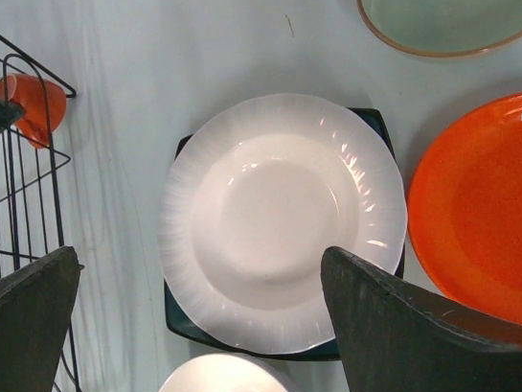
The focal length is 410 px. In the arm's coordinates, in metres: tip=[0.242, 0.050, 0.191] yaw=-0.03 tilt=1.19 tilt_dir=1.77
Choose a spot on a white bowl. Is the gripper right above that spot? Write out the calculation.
White bowl: at (284, 219)
Spot straight below the gripper: (325, 281)
Error right in the image ≈ -0.021 m
Error up in the image ≈ 0.046 m
Image right, in the arm's axes = (cos(yaw), sin(yaw)) = (cos(-0.03), sin(-0.03)) = (1.000, -0.030)
Image up, in the arm's axes = (-sin(yaw), cos(yaw)) = (0.030, 1.000)
Move = error right × image right + error up × image up = -0.021 × (1.000, -0.030) + 0.046 × (0.030, 1.000) = (-0.020, 0.047) m
New position = tip + move = (0.242, 0.050) + (-0.020, 0.047) = (0.222, 0.097) m
Distance to move = √((-0.020)² + 0.047²) = 0.051 m
Lined up (within 0.02 m)? 0.051 ≥ 0.02, so no
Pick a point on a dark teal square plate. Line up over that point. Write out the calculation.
Dark teal square plate: at (183, 325)
Spot straight below the gripper: (325, 281)
Error right in the image ≈ -0.107 m
Error up in the image ≈ -0.031 m
Image right, in the arm's axes = (cos(yaw), sin(yaw)) = (cos(-0.03), sin(-0.03)) = (1.000, -0.030)
Image up, in the arm's axes = (-sin(yaw), cos(yaw)) = (0.030, 1.000)
Move = error right × image right + error up × image up = -0.107 × (1.000, -0.030) + (-0.031) × (0.030, 1.000) = (-0.108, -0.028) m
New position = tip + move = (0.242, 0.050) + (-0.108, -0.028) = (0.134, 0.022) m
Distance to move = √((-0.108)² + (-0.028)²) = 0.112 m
Lined up before moving (within 0.02 m)? 0.112 ≥ 0.02, so no
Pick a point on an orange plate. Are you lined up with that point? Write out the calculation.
Orange plate: at (517, 205)
Spot straight below the gripper: (325, 281)
Error right in the image ≈ 0.122 m
Error up in the image ≈ 0.041 m
Image right, in the arm's axes = (cos(yaw), sin(yaw)) = (cos(-0.03), sin(-0.03)) = (1.000, -0.030)
Image up, in the arm's axes = (-sin(yaw), cos(yaw)) = (0.030, 1.000)
Move = error right × image right + error up × image up = 0.122 × (1.000, -0.030) + 0.041 × (0.030, 1.000) = (0.123, 0.037) m
New position = tip + move = (0.242, 0.050) + (0.123, 0.037) = (0.365, 0.087) m
Distance to move = √(0.123² + 0.037²) = 0.128 m
Lined up (within 0.02 m)? 0.128 ≥ 0.02, so no
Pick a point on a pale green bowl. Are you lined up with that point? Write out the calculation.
Pale green bowl: at (461, 10)
Spot straight below the gripper: (325, 281)
Error right in the image ≈ 0.114 m
Error up in the image ≈ 0.190 m
Image right, in the arm's axes = (cos(yaw), sin(yaw)) = (cos(-0.03), sin(-0.03)) = (1.000, -0.030)
Image up, in the arm's axes = (-sin(yaw), cos(yaw)) = (0.030, 1.000)
Move = error right × image right + error up × image up = 0.114 × (1.000, -0.030) + 0.190 × (0.030, 1.000) = (0.120, 0.187) m
New position = tip + move = (0.242, 0.050) + (0.120, 0.187) = (0.362, 0.237) m
Distance to move = √(0.120² + 0.187²) = 0.222 m
Lined up (within 0.02 m)? 0.222 ≥ 0.02, so no
